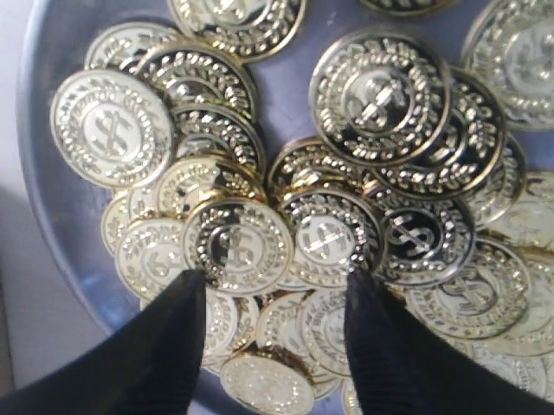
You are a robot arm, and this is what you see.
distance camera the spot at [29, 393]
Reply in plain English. Looks like 62 mm.
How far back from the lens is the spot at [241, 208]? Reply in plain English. Estimated at 121 mm.
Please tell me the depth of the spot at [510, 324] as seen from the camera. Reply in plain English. Maybe 123 mm.
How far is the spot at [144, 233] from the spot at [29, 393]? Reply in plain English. They're about 69 mm apart.
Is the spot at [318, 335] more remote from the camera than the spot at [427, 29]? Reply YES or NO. YES.
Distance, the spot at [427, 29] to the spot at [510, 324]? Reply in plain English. roughly 85 mm
